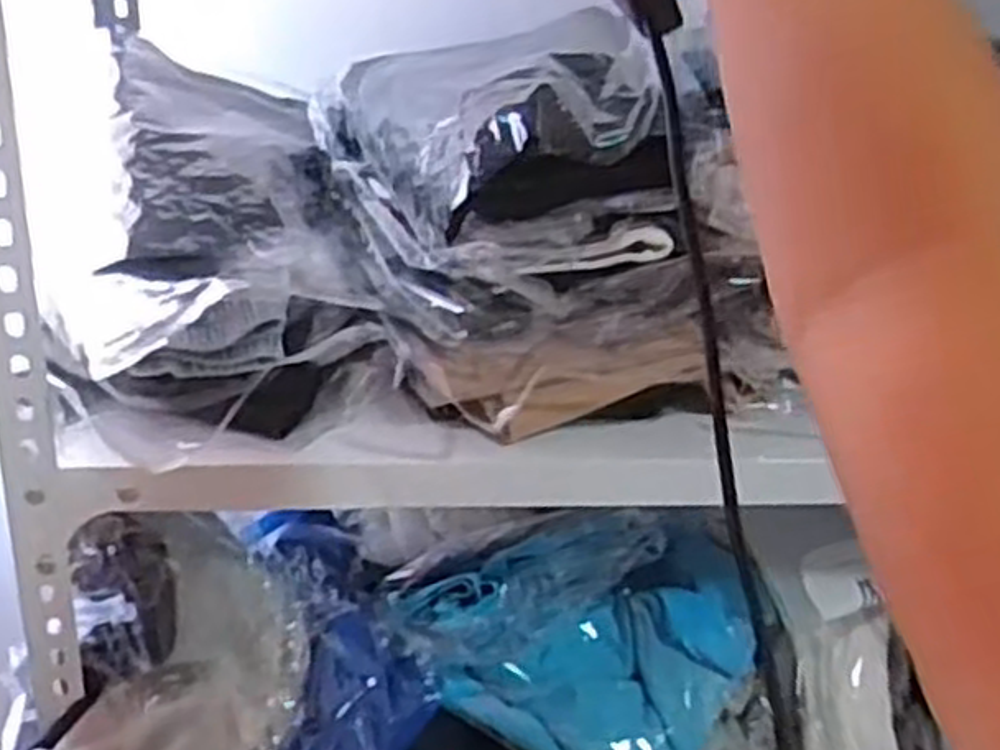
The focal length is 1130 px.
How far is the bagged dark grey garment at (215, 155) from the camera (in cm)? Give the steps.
Edge pixels: (119, 216), (347, 216)
Actual size ≈ 15.9 cm
Apparent size = 347 − 119 = 228 px
Depth = focal length × actual size / apparent size = 1130 × 15.9 / 228 = 78.8 cm
